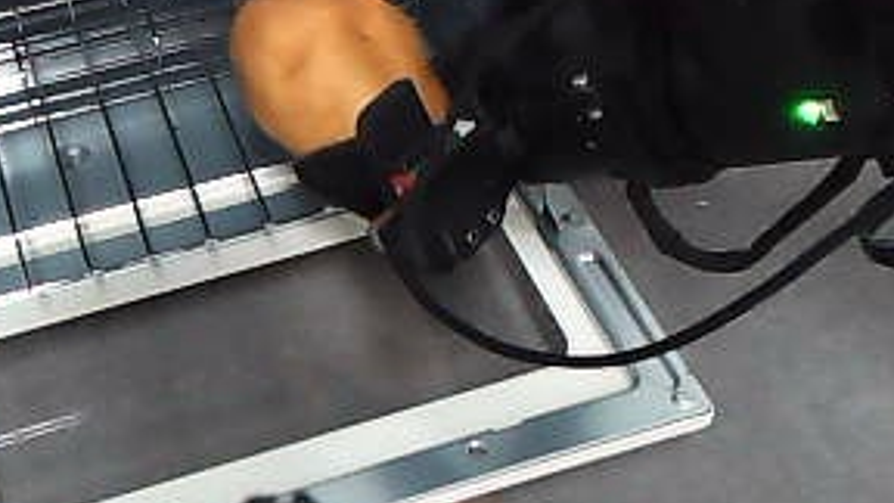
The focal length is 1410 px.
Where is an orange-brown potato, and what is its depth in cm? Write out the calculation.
Position in the image: (321, 45)
Edge pixels: (239, 83), (422, 34)
Size in the image = √((422 − 239)² + (83 − 34)²) = 189 px
True size ≈ 6.7 cm
Distance from the camera = focal length × true size ÷ size in the image = 1410 × 6.7 ÷ 189 = 50.0 cm
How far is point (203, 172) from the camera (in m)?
0.589
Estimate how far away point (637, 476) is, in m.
0.532
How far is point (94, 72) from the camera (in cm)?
63.3
